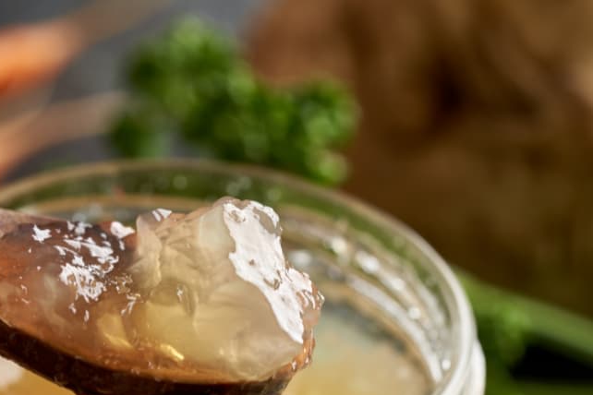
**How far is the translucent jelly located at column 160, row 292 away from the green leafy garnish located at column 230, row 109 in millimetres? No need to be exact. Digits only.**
118

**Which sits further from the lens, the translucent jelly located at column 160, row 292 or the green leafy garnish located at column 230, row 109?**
green leafy garnish

